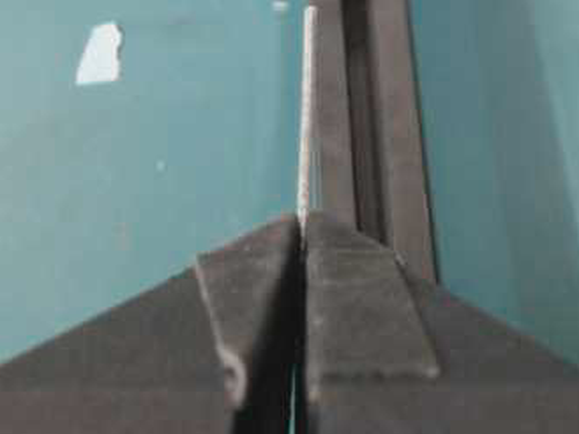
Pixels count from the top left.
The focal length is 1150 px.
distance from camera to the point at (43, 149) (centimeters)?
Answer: It's roughly 27.1 centimeters from the lens.
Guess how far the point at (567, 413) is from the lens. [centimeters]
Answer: Close to 8.0 centimeters.
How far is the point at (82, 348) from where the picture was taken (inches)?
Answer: 3.6 inches or so.
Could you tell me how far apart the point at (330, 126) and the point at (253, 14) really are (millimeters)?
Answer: Somewhere around 79 millimeters.
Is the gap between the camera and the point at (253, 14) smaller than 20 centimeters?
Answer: No.
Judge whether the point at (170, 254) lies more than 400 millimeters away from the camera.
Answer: No.
